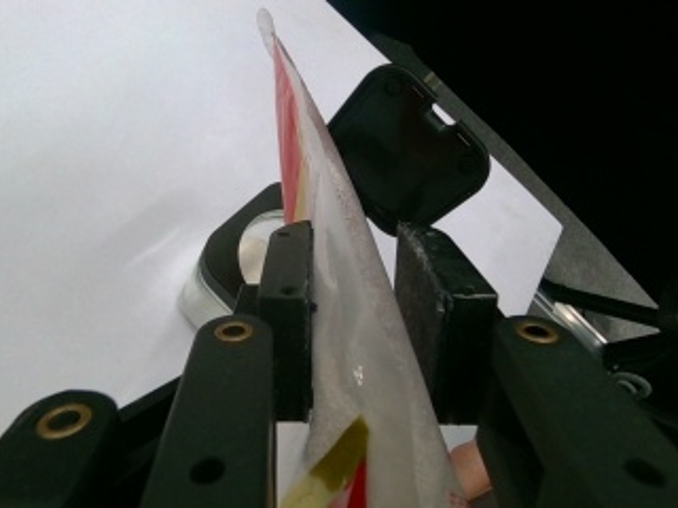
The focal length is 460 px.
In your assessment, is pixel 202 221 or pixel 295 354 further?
pixel 202 221

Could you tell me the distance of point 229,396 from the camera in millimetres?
60

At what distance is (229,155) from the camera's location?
1.076ft

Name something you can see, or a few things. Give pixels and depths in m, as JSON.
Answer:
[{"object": "bag", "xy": [350, 318], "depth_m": 0.086}]

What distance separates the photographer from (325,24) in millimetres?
422

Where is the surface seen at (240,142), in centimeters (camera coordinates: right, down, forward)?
(-7.3, -8.2, 33.6)

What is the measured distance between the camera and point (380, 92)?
207 millimetres

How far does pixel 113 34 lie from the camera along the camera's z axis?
31.8 centimetres

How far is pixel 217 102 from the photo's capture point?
1.112 feet

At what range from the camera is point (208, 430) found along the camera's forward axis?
2.15 inches

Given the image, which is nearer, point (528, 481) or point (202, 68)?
point (528, 481)

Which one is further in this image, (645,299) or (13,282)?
(645,299)

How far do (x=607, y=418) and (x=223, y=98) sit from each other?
1.108 ft

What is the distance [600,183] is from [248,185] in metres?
1.092

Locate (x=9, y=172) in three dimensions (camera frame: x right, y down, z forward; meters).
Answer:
(-0.194, -0.048, 0.255)

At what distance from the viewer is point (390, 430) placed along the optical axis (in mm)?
73
